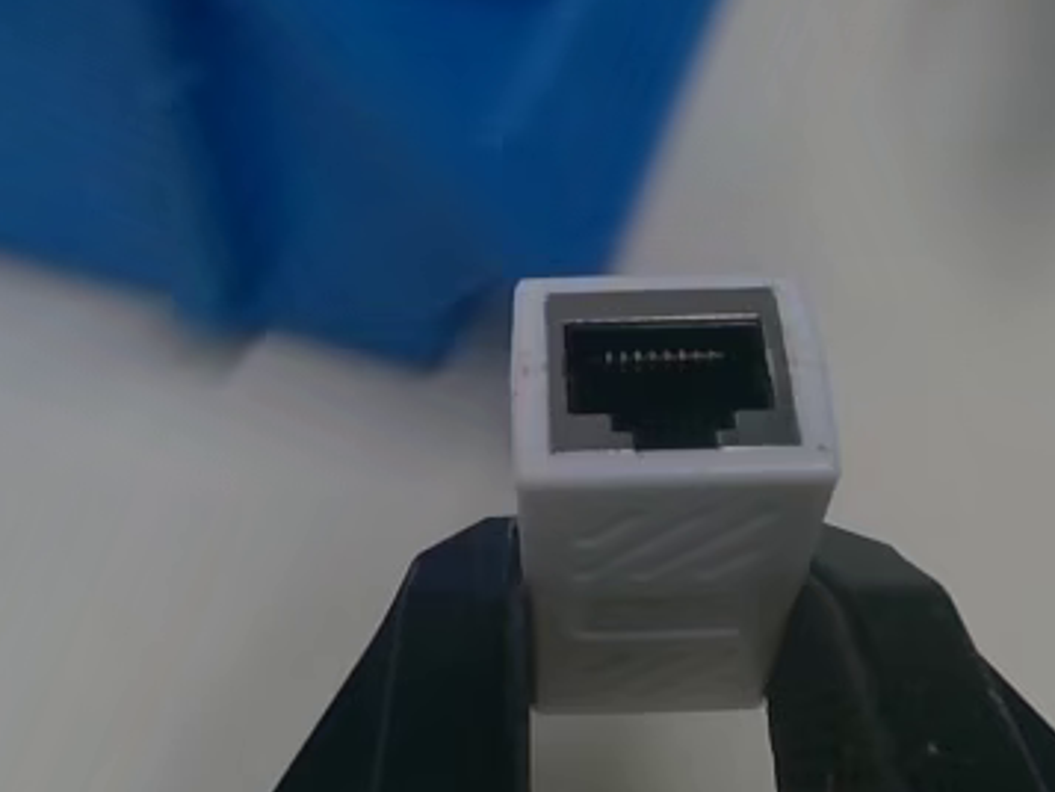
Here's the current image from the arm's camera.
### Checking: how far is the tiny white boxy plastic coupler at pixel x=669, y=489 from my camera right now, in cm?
Estimated at 8 cm.

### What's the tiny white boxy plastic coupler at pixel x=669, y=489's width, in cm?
I'd say 2 cm.

